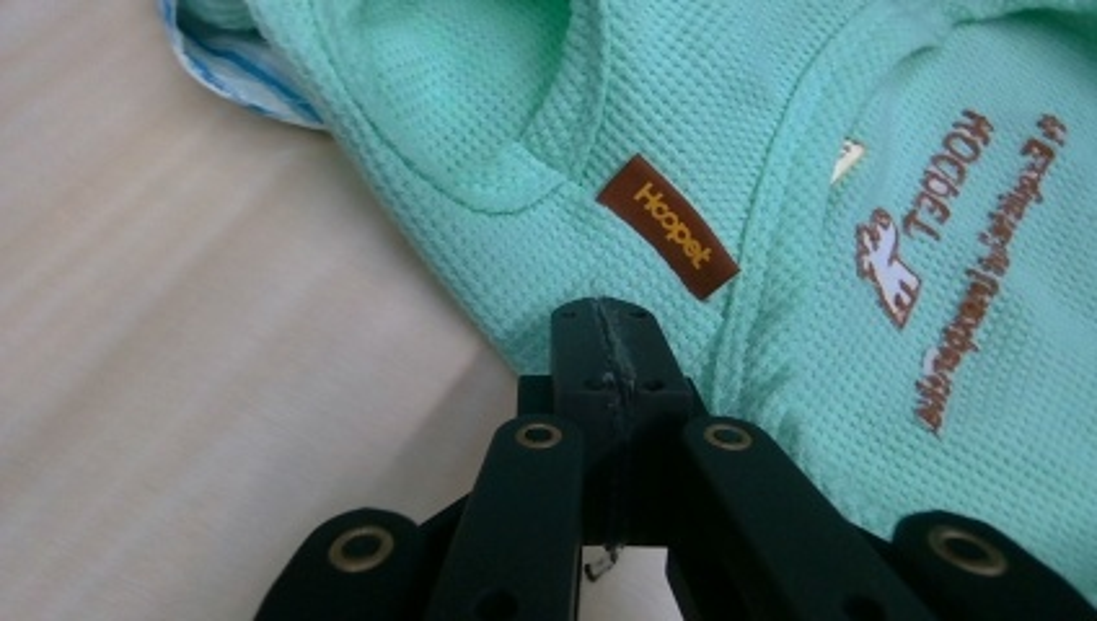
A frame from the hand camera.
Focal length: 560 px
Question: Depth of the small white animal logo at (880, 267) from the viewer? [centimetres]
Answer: 11.0 centimetres

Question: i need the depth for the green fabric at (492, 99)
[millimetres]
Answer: 102 millimetres

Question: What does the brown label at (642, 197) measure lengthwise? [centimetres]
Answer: 2.7 centimetres

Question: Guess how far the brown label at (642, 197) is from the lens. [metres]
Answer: 0.101 metres

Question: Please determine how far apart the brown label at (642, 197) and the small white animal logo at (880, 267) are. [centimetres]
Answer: 5.1 centimetres

